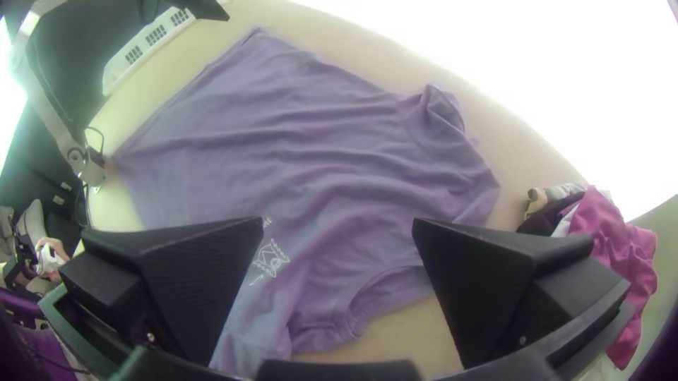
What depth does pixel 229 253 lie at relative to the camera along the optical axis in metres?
0.076

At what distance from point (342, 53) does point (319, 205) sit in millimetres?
301

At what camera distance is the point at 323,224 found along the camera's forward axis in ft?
0.968

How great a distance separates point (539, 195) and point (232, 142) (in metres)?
0.481

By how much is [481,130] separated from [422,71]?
0.155m

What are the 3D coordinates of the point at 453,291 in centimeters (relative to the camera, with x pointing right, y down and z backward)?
(4.1, 4.6, -7.1)

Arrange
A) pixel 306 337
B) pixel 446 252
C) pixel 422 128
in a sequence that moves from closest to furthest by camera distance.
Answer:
1. pixel 446 252
2. pixel 306 337
3. pixel 422 128

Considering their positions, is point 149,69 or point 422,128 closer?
point 422,128

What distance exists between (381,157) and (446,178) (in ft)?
0.317

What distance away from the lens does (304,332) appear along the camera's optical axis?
238 mm

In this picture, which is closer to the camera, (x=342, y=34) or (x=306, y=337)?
(x=306, y=337)

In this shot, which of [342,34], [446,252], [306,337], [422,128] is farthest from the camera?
[342,34]

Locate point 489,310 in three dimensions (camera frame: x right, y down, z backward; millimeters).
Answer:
(44, 43, -51)

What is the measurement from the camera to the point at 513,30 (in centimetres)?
44.5

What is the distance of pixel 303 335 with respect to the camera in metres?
0.237

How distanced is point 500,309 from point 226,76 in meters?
0.523

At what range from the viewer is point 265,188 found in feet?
1.057

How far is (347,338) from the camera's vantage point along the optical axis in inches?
9.20

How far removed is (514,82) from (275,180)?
0.515m

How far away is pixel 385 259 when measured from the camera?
276 mm

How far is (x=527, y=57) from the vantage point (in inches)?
17.22

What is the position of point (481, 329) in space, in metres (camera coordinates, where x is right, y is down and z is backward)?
(0.044, 0.053, -0.052)

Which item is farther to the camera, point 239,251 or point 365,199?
point 365,199
